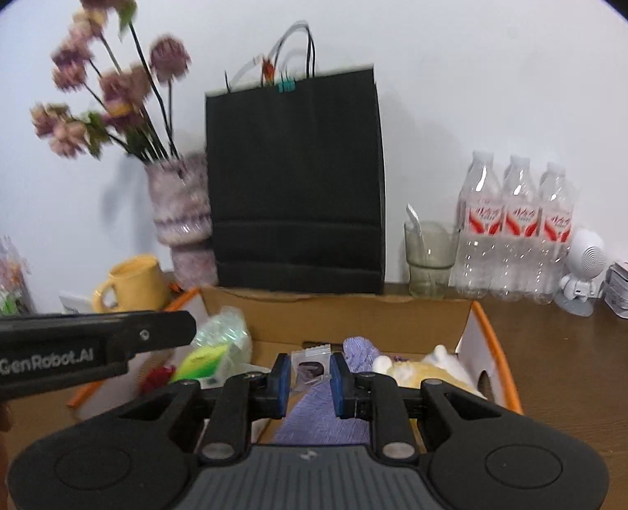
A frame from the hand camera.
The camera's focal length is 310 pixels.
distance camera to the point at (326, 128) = 36.5 centimeters.
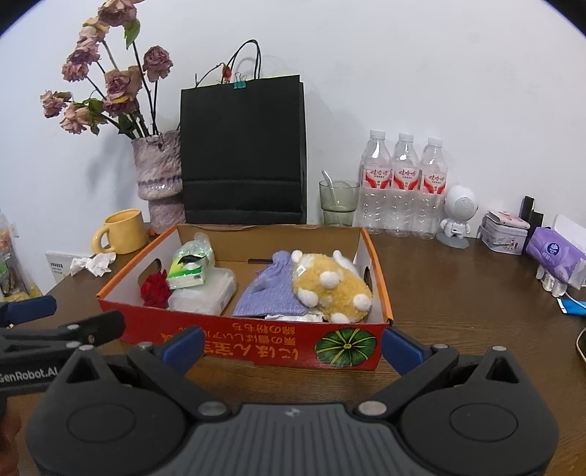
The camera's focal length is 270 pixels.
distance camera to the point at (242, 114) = 45.5 centimeters.
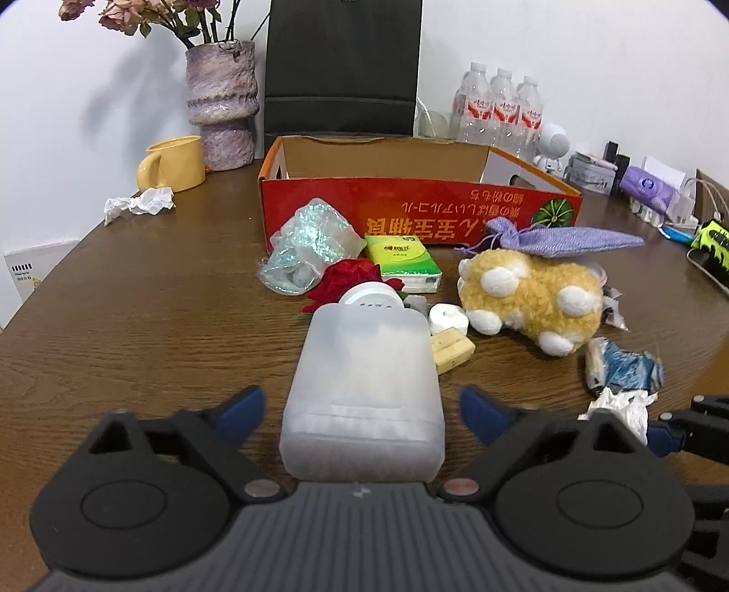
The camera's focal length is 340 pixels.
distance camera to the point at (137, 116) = 53.6 centimeters.
